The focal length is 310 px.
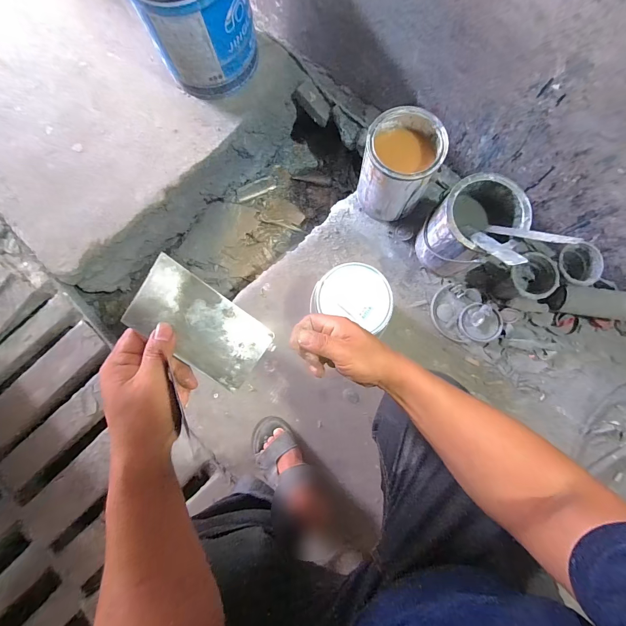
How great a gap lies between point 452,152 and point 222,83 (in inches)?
26.23

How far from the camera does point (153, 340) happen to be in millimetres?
283

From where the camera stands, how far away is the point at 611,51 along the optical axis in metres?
0.447

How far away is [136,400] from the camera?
25.7 centimetres

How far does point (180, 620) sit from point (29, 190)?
1.164m

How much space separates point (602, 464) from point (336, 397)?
26.45 inches

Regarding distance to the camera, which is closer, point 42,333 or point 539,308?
point 539,308

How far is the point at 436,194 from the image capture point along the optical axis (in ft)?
2.781

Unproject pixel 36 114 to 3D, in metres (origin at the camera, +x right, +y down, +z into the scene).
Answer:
(-0.849, -0.612, 0.950)

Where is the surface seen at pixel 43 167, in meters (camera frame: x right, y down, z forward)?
(-0.807, -0.435, 0.924)

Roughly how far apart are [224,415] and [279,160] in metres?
0.941

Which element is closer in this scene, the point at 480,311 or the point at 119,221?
the point at 480,311

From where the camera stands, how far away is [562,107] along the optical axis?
1.790 feet

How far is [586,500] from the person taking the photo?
0.269 m

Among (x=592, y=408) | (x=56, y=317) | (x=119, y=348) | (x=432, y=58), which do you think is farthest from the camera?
(x=56, y=317)

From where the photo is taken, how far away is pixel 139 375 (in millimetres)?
267

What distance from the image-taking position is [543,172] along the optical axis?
66.4 cm

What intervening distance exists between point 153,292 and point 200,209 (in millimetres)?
841

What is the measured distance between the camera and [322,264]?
813mm

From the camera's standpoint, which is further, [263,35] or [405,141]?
[263,35]

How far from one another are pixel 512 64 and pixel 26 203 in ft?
4.131

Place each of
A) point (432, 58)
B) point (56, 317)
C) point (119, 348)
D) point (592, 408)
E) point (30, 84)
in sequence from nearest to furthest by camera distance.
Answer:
point (119, 348)
point (432, 58)
point (592, 408)
point (56, 317)
point (30, 84)

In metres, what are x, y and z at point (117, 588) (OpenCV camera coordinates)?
(-0.154, 0.217, 0.243)
